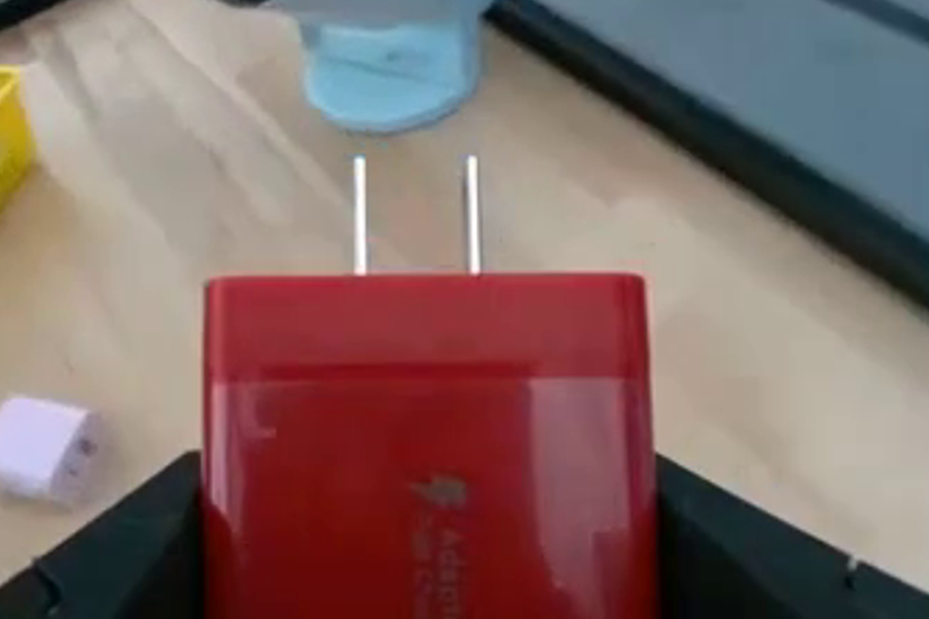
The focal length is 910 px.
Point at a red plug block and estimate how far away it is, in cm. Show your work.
Pixel: (428, 511)
Edges: (205, 559), (656, 559)
Size in the image = 656 - 205 = 451 px
Real size: about 4.4 cm
Distance = focal length * real size / size in the image = 910 * 4.4 / 451 = 8.9 cm
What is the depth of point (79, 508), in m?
0.400
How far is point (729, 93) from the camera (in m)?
1.712
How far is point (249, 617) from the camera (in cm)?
8.5
